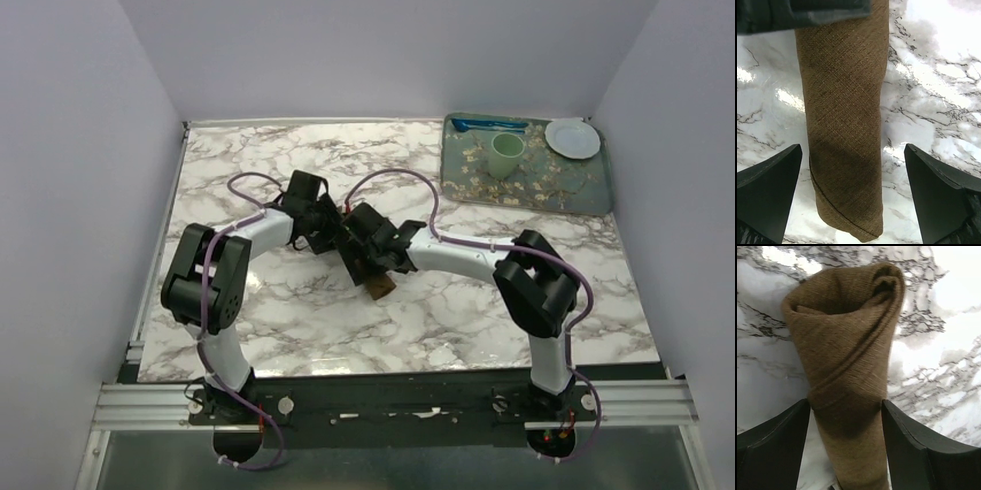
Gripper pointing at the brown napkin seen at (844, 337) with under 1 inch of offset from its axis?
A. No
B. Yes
A
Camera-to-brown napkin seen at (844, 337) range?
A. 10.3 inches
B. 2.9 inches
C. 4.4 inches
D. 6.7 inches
C
